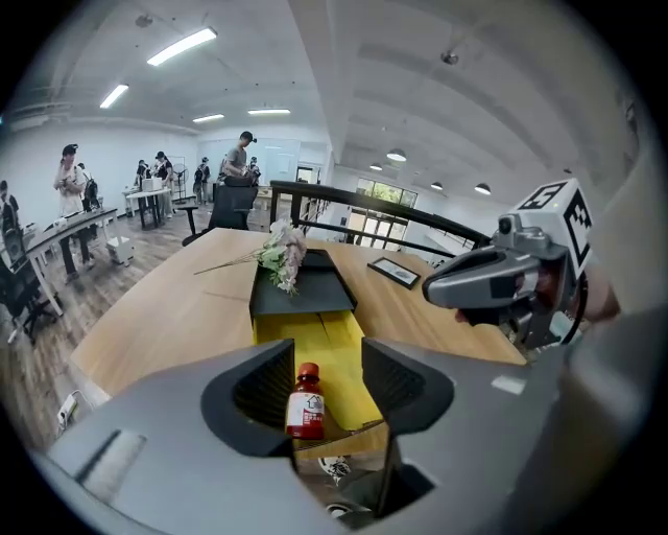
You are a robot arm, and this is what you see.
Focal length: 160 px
1. What depth would a depth sensor at the camera report for the spot at pixel <305, 188> (centimeters)?
90.5
2. What's the 3D distance the spot at pixel <304, 186> to the spot at pixel <303, 185> (centimeters)?
1.0
3. Ranking the spot at pixel <225, 260> and the spot at pixel <467, 338> by distance from the camera, which comes out farther?
spot at pixel <225, 260>
4. depth of the spot at pixel <206, 238>
Give it in centimeters.
61.4
5. What depth does the camera see the spot at pixel <303, 185> at (centimeters)?
90.4
6. Which is the more faraway one, the spot at pixel <304, 186> or the spot at pixel <285, 328>?
spot at pixel <304, 186>
